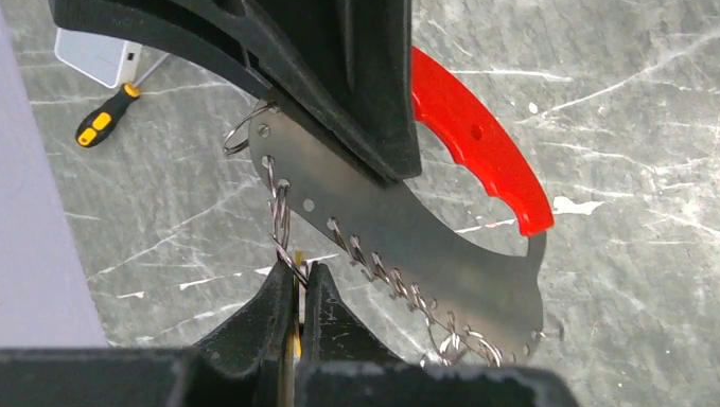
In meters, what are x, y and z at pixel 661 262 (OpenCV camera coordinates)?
(0.225, 0.044, 0.358)

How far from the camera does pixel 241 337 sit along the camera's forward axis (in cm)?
8.3

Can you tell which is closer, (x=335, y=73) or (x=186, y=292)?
(x=335, y=73)

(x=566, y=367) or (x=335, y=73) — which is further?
(x=566, y=367)

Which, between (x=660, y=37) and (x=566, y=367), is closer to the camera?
(x=660, y=37)

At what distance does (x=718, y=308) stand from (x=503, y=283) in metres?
0.265

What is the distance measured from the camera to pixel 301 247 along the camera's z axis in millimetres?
461

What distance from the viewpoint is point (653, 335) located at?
367mm

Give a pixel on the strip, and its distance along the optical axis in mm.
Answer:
[481,145], 189 mm

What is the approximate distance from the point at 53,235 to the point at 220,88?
12.38 inches

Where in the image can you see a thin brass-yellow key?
(299, 257)

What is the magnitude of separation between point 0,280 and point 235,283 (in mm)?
276

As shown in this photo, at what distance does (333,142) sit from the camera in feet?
0.506

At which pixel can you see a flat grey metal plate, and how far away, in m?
(407, 234), 0.167 m

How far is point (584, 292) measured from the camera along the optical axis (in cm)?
37.9

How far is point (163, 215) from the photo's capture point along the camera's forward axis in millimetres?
517

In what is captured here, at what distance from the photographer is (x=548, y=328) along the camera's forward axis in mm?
392

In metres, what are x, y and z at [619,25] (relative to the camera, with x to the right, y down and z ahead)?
(0.185, -0.127, 0.343)

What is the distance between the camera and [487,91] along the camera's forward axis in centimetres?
38.0

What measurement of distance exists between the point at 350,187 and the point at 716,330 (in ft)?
1.131
